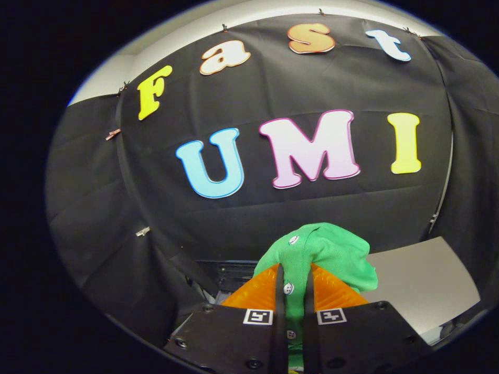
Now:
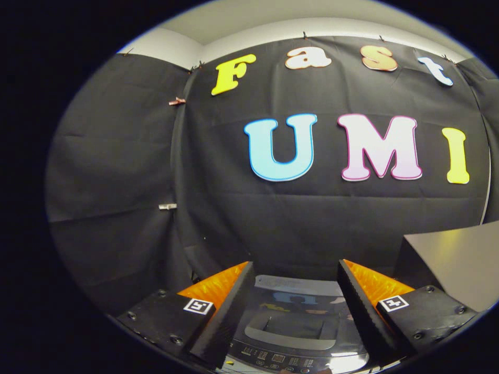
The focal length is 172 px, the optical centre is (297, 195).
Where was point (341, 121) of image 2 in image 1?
[263, 131]
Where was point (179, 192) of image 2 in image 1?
[146, 215]
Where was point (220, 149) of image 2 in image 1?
[163, 174]
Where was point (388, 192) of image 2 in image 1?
[325, 192]
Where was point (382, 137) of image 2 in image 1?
[310, 139]
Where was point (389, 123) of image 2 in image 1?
[318, 122]
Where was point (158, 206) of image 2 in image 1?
[135, 234]
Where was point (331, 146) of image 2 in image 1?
[260, 157]
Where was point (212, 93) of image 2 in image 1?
[139, 118]
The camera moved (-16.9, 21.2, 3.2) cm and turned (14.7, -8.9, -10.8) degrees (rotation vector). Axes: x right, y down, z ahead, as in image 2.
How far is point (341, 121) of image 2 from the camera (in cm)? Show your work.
Match in image 1: (263, 131)
Lens distortion: too large to triangulate
Estimated depth ≈ 62.6 cm
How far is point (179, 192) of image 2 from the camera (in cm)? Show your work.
Match in image 1: (146, 215)
Lens distortion: too large to triangulate
Estimated depth ≈ 82.8 cm
